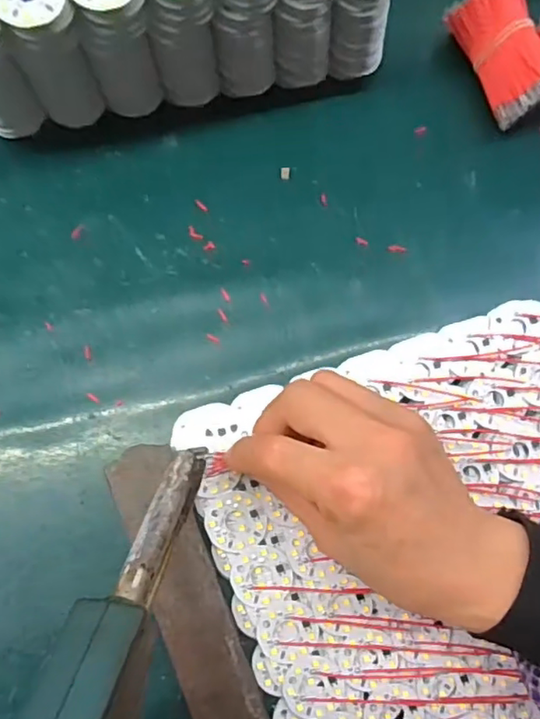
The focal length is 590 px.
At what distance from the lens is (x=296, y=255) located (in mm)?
350

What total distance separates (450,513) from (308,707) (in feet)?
0.41

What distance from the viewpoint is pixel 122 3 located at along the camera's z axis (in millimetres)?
288

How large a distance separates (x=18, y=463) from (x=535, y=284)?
30.3cm

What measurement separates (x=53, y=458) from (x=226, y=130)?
203mm

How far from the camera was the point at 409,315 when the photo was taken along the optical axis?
345 millimetres

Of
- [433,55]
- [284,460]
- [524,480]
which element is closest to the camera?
[284,460]

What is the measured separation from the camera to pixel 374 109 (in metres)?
0.37

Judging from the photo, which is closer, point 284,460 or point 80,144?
point 284,460

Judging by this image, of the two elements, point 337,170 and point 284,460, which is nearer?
point 284,460

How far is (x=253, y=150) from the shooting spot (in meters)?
0.36

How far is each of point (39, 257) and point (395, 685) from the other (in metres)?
0.29

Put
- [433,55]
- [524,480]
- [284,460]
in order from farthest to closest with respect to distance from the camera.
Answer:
[433,55] → [524,480] → [284,460]

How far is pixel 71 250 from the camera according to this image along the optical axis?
1.112 feet

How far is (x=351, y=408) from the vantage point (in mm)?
250

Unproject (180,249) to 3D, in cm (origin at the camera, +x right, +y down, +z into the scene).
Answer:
(-4.8, -5.4, 34.5)

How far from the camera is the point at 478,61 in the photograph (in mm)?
368

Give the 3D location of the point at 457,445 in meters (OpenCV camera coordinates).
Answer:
(0.102, 0.048, 0.312)

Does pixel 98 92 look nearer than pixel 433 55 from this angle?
Yes

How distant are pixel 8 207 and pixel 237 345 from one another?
0.14 meters

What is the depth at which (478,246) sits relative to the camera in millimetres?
357

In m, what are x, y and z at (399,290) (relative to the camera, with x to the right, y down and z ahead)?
(0.075, -0.035, 0.348)

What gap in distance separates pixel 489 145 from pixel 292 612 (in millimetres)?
292
